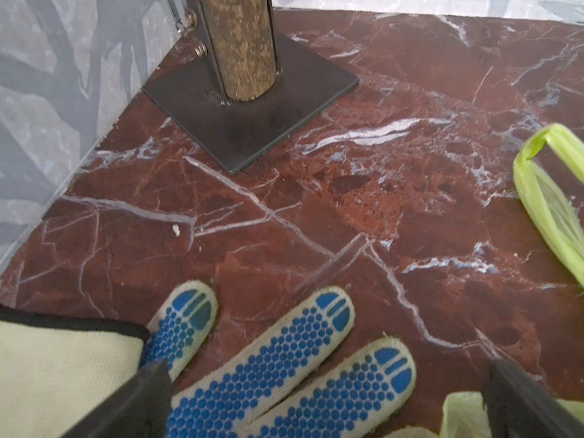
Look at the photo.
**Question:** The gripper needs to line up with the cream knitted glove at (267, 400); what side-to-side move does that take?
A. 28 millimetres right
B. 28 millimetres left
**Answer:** B

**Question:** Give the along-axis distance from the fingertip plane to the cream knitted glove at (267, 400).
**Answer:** 31 millimetres

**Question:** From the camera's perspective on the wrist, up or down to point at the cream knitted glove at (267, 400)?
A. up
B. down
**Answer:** B

